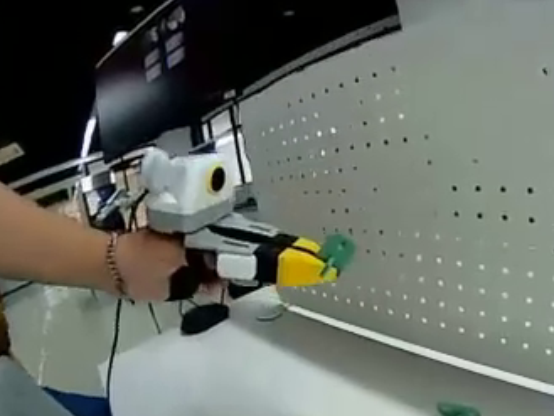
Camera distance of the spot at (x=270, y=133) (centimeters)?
55.0 cm.
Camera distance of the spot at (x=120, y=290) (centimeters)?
32.1 cm.
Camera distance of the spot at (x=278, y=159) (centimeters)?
54.4 cm.
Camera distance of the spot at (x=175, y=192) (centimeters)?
30.4 cm.
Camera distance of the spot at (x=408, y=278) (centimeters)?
38.5 cm.
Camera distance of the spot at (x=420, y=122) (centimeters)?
33.2 cm.
